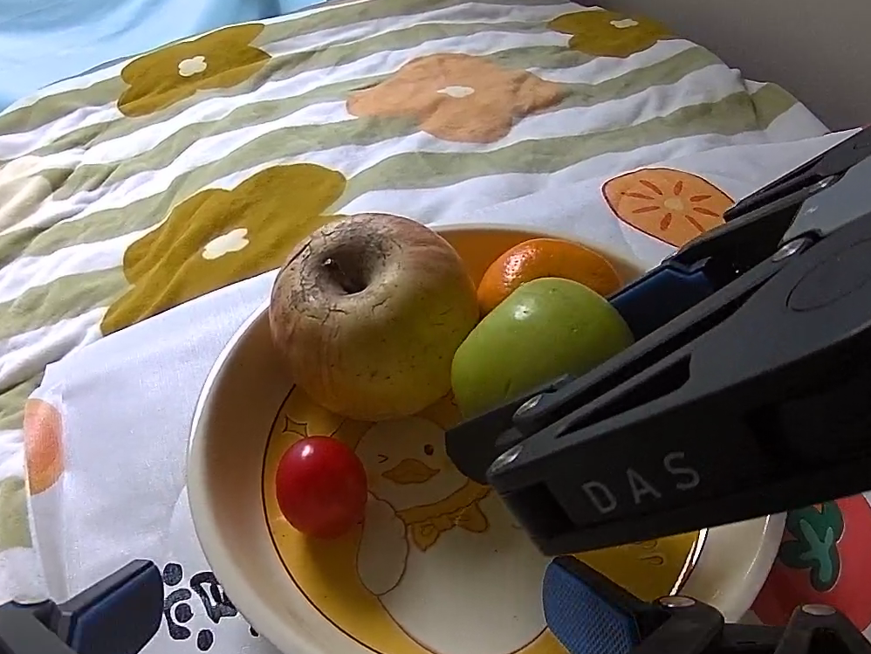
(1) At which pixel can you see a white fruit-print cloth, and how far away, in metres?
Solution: (x=128, y=478), 0.245 m
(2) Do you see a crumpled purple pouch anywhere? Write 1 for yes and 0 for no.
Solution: 0
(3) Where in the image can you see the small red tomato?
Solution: (x=320, y=487)
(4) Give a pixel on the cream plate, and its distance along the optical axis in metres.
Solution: (x=224, y=513), 0.199 m
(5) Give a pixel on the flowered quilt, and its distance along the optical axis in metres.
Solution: (x=102, y=164), 0.819 m
